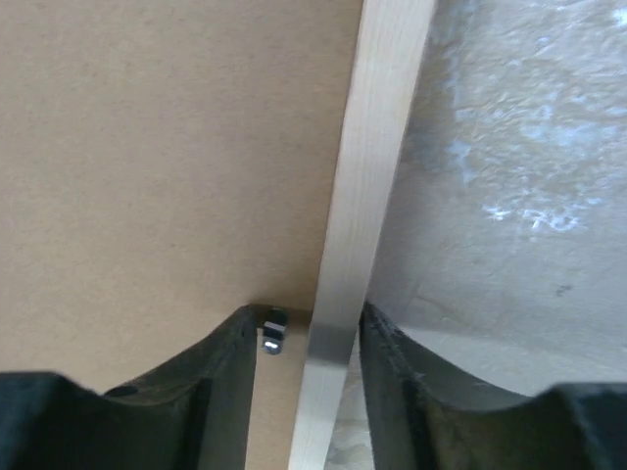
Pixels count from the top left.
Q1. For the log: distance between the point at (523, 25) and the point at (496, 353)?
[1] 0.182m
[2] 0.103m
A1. [2] 0.103m

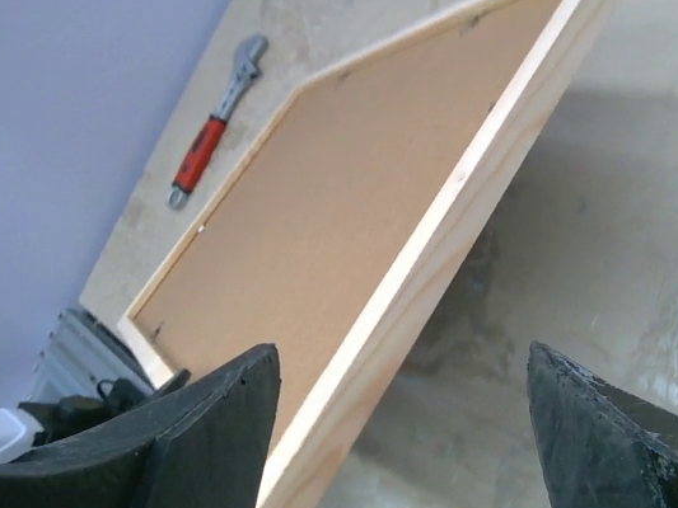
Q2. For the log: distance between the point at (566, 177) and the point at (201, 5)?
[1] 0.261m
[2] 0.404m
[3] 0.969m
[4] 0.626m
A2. [4] 0.626m

